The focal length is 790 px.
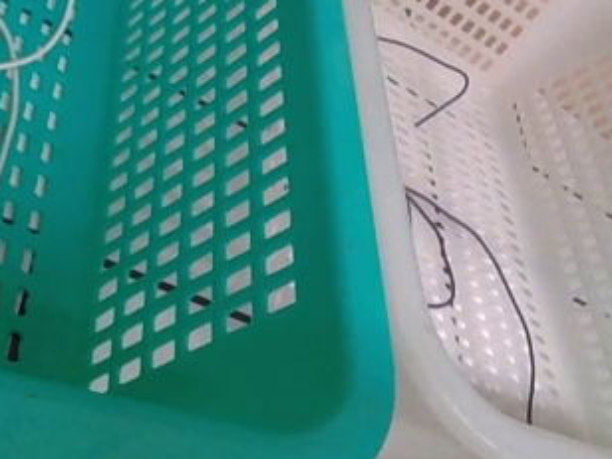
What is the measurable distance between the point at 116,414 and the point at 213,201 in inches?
4.15

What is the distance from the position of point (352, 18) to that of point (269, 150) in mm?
56

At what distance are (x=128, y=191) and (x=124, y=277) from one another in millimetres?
34

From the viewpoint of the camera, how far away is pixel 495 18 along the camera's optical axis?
0.489 m

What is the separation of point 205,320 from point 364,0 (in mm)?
119

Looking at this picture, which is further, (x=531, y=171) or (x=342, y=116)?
(x=531, y=171)

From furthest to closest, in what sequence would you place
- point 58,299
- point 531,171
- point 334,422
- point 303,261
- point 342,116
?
point 531,171, point 58,299, point 342,116, point 303,261, point 334,422

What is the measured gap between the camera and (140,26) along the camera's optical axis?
0.305 meters

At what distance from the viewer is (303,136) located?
0.207 m

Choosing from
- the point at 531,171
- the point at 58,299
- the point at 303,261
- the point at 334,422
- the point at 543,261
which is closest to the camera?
the point at 334,422

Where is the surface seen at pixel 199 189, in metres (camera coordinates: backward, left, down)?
(-0.228, 0.031, -0.012)

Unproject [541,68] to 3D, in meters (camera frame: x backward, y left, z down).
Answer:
(-0.503, -0.149, -0.103)

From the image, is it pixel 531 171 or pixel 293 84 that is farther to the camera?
pixel 531 171

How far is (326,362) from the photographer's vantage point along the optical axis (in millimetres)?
167

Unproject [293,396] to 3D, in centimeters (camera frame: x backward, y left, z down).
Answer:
(-16.8, 0.3, 3.5)

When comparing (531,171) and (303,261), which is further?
(531,171)

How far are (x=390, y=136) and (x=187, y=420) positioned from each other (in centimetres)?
11.3

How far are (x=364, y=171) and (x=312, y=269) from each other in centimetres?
3.3

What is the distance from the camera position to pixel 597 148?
0.462 meters

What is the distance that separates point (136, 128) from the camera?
10.61 inches

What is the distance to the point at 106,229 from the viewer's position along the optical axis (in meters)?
0.254

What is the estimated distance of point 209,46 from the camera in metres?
0.262

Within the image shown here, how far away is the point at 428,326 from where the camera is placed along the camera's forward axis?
7.21 inches
